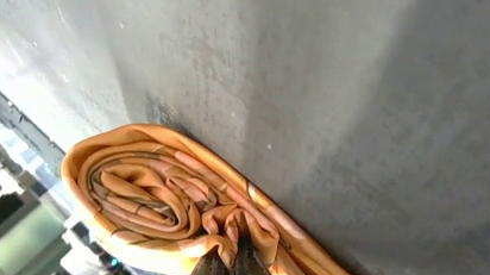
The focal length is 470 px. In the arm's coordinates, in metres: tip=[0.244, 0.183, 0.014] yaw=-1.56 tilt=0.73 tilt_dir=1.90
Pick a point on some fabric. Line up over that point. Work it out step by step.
Fabric: at (159, 199)
Where the gripper would land: (251, 229)
Gap right in the picture: about -0.020 m
Gap up in the picture: about 0.023 m
Picture right, in the arm's axes = (cos(yaw), sin(yaw)) = (cos(-1.56), sin(-1.56)) = (0.011, -1.000)
Picture up, in the arm's axes = (-sin(yaw), cos(yaw)) = (1.000, 0.011)
Move = gap right * picture right + gap up * picture up = -0.020 * (0.011, -1.000) + 0.023 * (1.000, 0.011) = (0.023, 0.020) m
Goal = tip + move = (0.244, 0.183) + (0.023, 0.020) = (0.267, 0.203) m
Length of the move = sqrt(0.023^2 + 0.020^2) = 0.030 m
Lined up before moving (within 0.02 m)? 0.030 >= 0.02, so no
